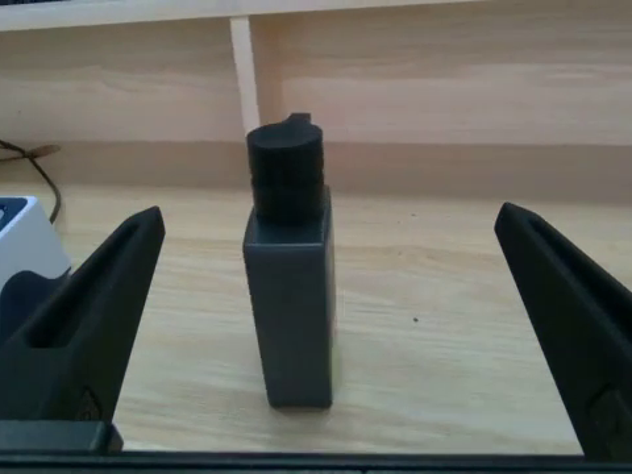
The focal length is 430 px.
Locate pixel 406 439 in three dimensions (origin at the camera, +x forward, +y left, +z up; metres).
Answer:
(0.201, -0.042, -0.094)

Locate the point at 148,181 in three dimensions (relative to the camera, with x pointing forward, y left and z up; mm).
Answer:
(456, 181, 60)

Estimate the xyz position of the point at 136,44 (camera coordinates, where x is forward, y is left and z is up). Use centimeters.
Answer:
(49.3, 21.1, 22.6)

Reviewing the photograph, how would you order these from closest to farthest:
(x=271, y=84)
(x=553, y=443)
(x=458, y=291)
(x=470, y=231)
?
1. (x=553, y=443)
2. (x=458, y=291)
3. (x=470, y=231)
4. (x=271, y=84)

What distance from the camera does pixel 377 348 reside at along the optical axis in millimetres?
246

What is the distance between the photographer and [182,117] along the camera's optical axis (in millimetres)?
532

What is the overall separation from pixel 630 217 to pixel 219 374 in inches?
12.73

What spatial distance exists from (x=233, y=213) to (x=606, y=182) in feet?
1.074

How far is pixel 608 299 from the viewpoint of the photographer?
88 mm

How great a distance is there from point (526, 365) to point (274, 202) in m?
0.164

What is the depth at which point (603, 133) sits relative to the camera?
435 millimetres

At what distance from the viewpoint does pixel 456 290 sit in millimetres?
280

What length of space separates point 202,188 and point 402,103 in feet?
0.747

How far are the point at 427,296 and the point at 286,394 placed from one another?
0.115m

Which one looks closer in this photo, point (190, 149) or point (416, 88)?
point (416, 88)

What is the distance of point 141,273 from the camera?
0.340ft

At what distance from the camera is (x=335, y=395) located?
0.222m

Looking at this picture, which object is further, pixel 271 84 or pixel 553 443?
pixel 271 84

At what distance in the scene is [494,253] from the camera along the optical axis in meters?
0.310

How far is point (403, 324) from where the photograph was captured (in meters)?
0.260

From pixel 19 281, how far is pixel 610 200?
44.4 cm

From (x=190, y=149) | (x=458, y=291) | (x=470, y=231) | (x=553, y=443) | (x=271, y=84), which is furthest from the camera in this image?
(x=190, y=149)
